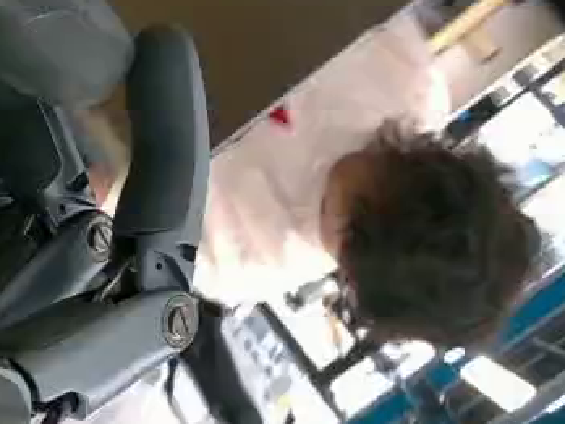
| the point at <242, 183> z-depth | 0.944 metres |
| more distant: the point at <253, 361> or the point at <238, 91> | The point at <253, 361> |
| farther item, the point at <350, 31> vs the point at <224, 373> | The point at <224, 373> |
| the point at <386, 63> depth | 0.975 metres |
| the point at <293, 159> depth | 0.940 metres |
